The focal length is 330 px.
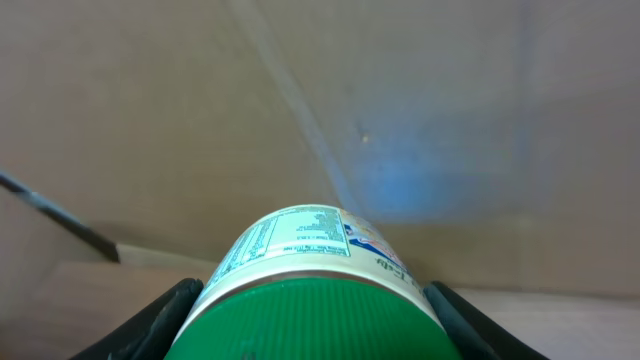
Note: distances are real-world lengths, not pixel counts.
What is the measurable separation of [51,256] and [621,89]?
3.249 ft

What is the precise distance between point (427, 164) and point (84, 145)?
38.3cm

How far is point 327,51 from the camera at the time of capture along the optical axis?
189mm

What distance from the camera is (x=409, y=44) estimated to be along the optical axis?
0.561ft

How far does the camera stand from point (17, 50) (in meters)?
0.280

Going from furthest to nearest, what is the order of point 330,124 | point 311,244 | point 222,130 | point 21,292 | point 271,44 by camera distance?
point 21,292 > point 222,130 > point 330,124 > point 271,44 > point 311,244

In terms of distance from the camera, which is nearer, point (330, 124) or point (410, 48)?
point (410, 48)

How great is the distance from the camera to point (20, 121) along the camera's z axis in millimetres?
380

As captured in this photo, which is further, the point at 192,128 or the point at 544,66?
the point at 192,128

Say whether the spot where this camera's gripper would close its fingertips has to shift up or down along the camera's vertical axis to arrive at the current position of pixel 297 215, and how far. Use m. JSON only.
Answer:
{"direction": "up", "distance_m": 0.023}

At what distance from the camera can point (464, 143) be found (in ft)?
0.688

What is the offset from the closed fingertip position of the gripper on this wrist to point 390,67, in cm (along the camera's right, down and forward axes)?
(4.2, -9.8, 8.9)

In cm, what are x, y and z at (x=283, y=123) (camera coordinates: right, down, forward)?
(-2.5, -4.2, 24.5)

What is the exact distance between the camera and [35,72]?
0.296 m

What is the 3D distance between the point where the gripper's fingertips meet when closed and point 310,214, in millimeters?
25

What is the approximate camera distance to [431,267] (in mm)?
340

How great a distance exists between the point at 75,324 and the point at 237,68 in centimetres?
60.4

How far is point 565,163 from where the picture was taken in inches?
7.83

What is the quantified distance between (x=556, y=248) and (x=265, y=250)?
0.274 meters

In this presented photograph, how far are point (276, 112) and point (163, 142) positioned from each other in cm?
14.5

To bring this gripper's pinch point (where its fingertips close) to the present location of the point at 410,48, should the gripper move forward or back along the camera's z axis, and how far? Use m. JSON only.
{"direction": "forward", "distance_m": 0.078}

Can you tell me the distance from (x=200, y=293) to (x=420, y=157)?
0.596ft

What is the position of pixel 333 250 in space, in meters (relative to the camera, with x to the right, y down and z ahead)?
(0.004, 0.018, 0.083)

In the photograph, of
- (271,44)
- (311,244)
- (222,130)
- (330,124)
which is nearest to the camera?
(311,244)

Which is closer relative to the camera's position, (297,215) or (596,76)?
(297,215)

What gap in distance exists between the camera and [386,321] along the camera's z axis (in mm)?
64

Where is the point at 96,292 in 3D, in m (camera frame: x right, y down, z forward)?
(-0.413, 0.213, 0.601)
